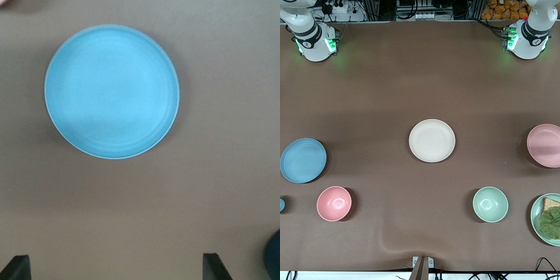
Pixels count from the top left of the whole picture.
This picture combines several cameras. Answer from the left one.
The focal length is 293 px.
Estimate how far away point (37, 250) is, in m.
0.579
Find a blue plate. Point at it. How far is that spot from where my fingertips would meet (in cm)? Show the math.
Where the fingertips would meet: at (117, 257), depth ~ 16.4 cm
Blue plate: at (111, 90), depth ~ 44.8 cm
Forward = object depth - fingertip depth = 44.8 - 16.4 = 28.4 cm
Right of the fingertips ~ -2.9 cm
Down from the fingertips ~ -15.2 cm
Distance = sqrt(forward**2 + right**2 + down**2) = sqrt(28.4**2 + (-2.9)**2 + (-15.2)**2) = 32.3 cm
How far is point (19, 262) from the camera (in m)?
0.137
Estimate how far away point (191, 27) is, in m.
0.412
